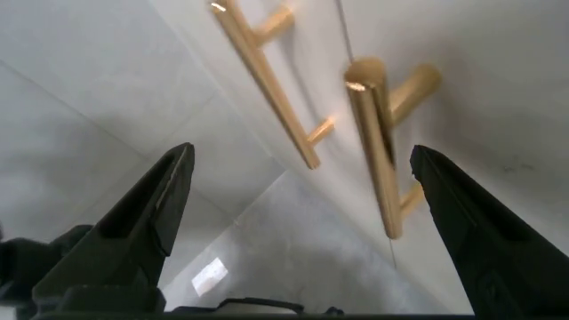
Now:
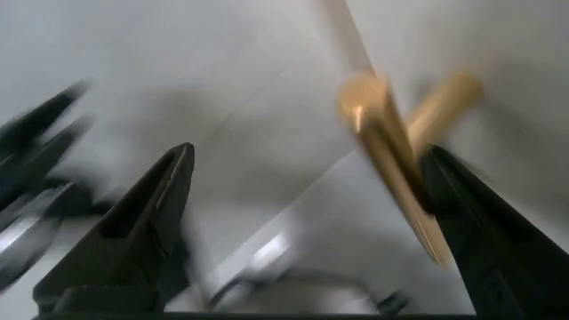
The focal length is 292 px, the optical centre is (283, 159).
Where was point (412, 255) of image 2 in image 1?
[342, 267]
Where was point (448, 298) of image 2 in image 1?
[378, 305]
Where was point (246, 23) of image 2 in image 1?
[170, 55]
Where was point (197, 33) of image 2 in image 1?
[118, 64]
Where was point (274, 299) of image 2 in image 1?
out of view
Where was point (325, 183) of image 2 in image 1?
[260, 205]
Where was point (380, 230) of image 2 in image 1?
[313, 247]
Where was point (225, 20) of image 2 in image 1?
[147, 53]
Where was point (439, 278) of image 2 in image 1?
[367, 286]
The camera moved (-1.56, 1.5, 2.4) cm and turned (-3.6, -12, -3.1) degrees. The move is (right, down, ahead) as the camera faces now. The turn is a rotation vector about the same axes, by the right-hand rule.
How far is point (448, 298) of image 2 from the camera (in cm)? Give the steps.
Match in image 1: (378, 305)
Lens distortion: small
Corrected for the turn = (378, 305) rotated by (3.6, 12, 3.1) degrees = (439, 302)
Shift in x = 439 - 448 = -9 px, too small to triangulate
Depth ≈ 62.0 cm
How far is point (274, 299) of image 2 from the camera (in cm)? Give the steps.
Match in image 1: out of view, so can't triangulate
Depth ≈ 59.6 cm
